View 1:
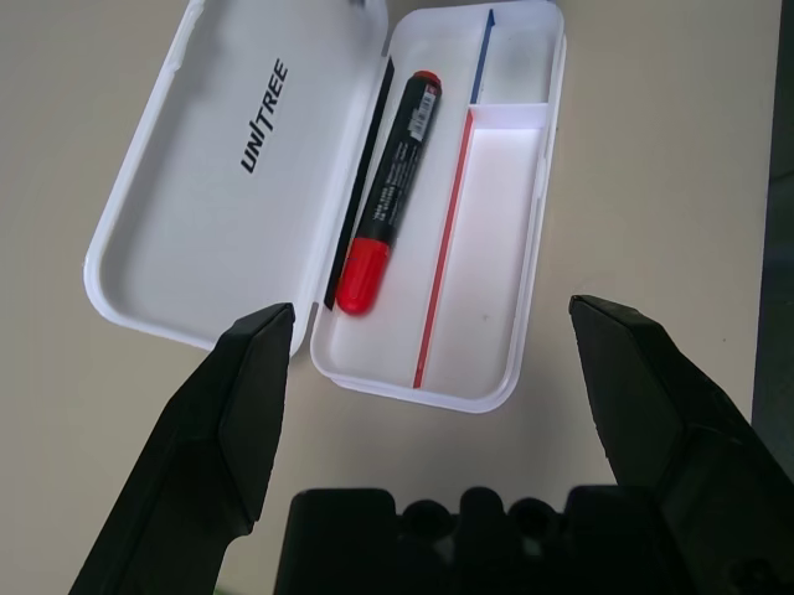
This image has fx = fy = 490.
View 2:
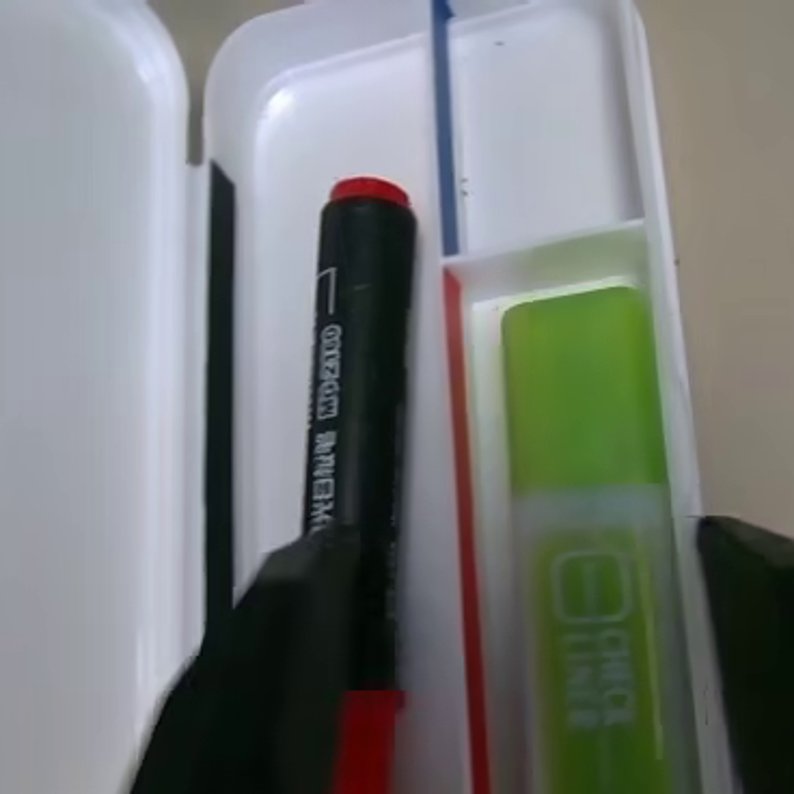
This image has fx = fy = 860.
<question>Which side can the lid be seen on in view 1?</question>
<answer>Left.</answer>
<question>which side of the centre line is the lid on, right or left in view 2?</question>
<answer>Right.</answer>
